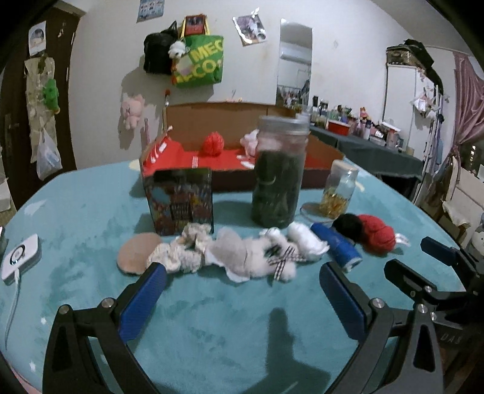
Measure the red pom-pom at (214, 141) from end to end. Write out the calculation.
Real span ≈ 5.8 cm
Edges: (208, 155), (219, 133)
Apparent span = √((219 - 208)² + (155 - 133)²) = 25 px
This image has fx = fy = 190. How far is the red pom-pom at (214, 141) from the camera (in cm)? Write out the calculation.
Distance = focal length × real span / apparent span = 190 × 5.8 / 25 = 44.1 cm
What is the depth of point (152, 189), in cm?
16.1
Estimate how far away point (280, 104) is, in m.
1.244
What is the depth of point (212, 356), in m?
0.094
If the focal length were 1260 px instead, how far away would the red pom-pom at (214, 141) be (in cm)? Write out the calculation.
Distance = focal length × real span / apparent span = 1260 × 5.8 / 25 = 292.3 cm
